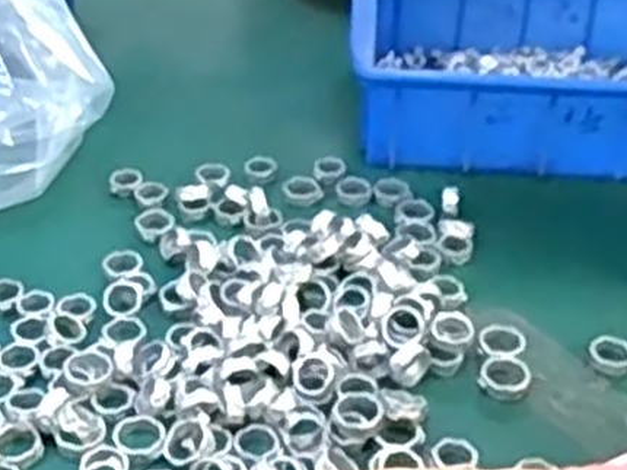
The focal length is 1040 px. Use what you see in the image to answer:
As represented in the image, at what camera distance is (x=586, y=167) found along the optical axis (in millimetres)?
663

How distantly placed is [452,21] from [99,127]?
0.896 feet

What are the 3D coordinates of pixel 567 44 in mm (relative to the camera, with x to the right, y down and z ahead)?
(186, -140, 777)

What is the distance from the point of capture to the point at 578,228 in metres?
0.62

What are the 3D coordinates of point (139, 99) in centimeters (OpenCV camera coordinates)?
(-12.7, -9.9, 75.4)

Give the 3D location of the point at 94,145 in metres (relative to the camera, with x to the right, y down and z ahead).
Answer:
(-0.145, -0.059, 0.681)

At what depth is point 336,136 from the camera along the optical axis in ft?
2.36

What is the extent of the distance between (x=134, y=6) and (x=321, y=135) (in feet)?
0.85

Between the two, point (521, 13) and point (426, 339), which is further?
point (521, 13)

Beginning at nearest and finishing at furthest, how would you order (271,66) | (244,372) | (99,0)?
(244,372) → (271,66) → (99,0)

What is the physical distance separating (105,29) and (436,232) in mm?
371

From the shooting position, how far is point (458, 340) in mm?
526

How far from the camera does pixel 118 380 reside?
19.39 inches

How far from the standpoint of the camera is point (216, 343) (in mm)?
510

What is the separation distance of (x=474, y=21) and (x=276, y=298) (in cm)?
34.5

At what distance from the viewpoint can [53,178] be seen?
0.63 metres

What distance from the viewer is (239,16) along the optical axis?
84.2 cm

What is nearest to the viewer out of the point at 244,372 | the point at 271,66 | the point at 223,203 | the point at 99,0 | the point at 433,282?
the point at 244,372

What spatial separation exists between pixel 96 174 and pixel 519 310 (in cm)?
27.3

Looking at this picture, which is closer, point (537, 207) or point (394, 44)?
point (537, 207)

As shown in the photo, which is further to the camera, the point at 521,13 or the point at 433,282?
the point at 521,13

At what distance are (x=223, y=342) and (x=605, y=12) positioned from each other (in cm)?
41.9

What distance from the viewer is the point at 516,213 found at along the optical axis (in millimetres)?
628
